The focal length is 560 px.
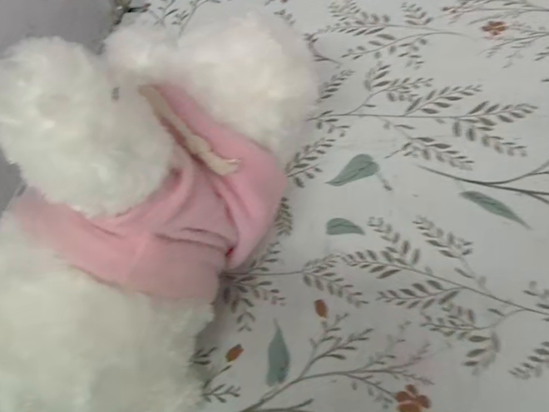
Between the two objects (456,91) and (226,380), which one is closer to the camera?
(226,380)

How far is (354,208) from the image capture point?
326 millimetres

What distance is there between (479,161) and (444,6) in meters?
0.143

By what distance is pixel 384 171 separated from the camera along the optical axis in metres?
0.336

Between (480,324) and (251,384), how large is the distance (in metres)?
0.116

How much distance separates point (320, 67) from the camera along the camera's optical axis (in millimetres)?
407

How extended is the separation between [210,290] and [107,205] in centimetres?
8.0

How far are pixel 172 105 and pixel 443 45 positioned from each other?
0.217m

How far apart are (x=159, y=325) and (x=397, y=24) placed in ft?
0.933

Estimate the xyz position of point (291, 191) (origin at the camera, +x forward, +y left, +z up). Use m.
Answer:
(0.344, -0.011, 0.008)

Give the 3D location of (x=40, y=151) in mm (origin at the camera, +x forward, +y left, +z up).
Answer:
(177, 72, 16)

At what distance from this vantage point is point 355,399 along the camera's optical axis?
0.264 metres

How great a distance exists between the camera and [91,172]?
182 millimetres

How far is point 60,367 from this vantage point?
0.214 metres

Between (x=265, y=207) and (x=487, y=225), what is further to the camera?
(x=487, y=225)

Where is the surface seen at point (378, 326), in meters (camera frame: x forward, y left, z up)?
(0.280, -0.053, -0.058)

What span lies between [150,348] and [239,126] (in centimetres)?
10.0

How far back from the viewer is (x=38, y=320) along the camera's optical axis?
0.701 feet

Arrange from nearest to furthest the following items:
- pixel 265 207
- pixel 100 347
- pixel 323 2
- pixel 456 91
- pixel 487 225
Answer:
1. pixel 100 347
2. pixel 265 207
3. pixel 487 225
4. pixel 456 91
5. pixel 323 2

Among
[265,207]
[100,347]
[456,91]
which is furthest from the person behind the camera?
[456,91]

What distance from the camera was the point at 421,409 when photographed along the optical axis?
25.3cm

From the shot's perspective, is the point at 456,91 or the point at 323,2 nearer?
the point at 456,91

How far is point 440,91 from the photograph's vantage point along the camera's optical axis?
1.186 ft
